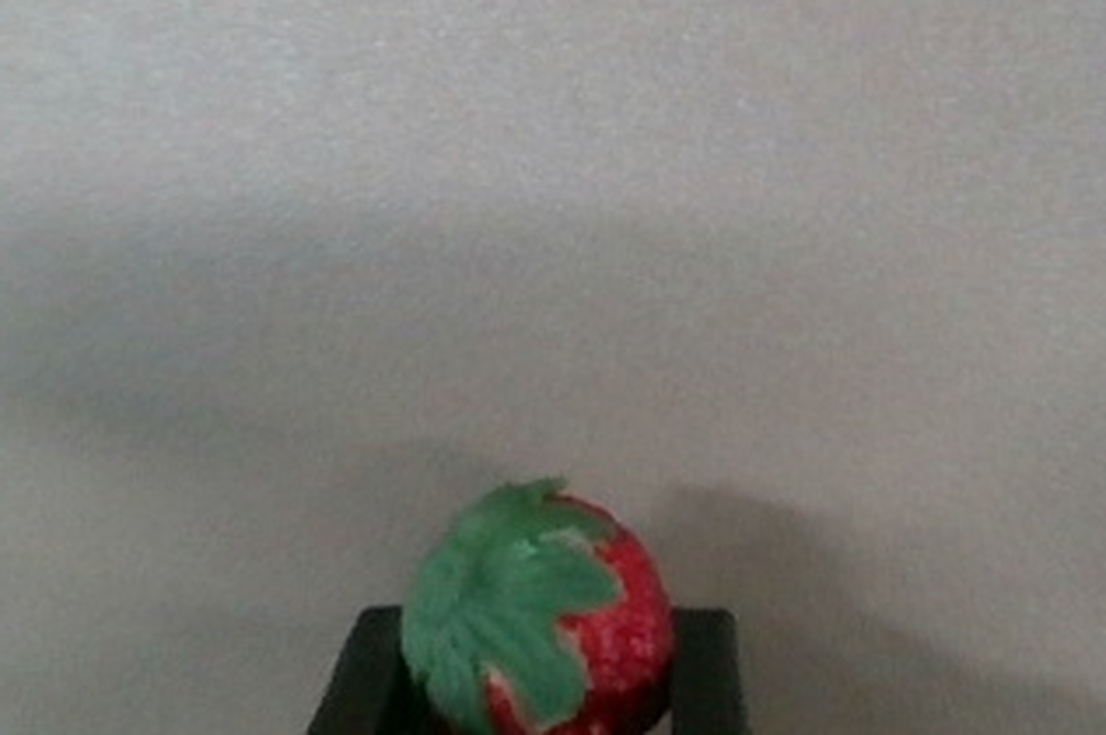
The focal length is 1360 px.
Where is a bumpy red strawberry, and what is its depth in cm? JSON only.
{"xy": [537, 621], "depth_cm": 14.0}
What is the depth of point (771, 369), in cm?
17.8
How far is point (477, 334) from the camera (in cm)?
18.8
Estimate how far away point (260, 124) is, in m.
0.20
